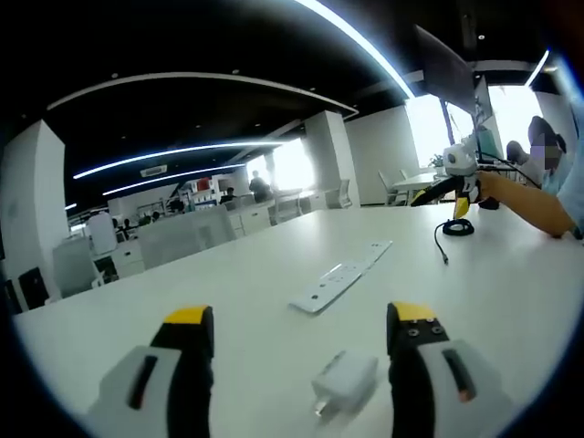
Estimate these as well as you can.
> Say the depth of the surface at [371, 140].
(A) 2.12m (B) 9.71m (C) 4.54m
C
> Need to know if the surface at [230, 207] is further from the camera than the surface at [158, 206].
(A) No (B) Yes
A
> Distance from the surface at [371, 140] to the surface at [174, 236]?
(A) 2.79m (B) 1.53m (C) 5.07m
C
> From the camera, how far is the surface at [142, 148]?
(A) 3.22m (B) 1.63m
A
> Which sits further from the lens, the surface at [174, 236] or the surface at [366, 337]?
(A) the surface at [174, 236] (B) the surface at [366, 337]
A
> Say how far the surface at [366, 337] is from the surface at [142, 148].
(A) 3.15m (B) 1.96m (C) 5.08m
C
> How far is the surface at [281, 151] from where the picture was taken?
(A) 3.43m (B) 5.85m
B
